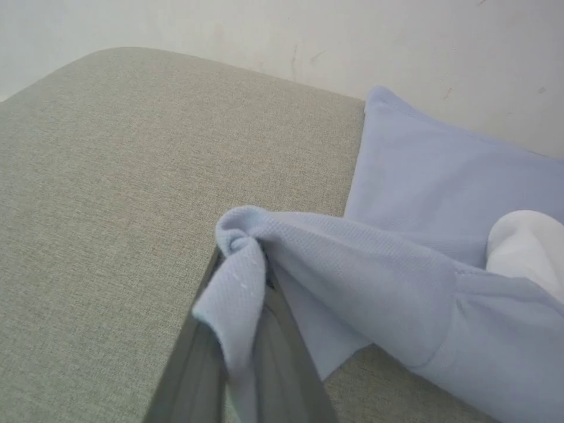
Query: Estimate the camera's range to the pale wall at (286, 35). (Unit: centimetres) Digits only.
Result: 50.1
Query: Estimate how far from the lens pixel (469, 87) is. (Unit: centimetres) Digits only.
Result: 49.6
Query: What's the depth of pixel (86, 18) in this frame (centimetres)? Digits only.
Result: 54.9
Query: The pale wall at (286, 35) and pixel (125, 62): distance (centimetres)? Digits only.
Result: 28.2
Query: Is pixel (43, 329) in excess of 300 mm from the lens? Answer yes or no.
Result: no
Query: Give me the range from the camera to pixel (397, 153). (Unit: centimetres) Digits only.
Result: 29.2
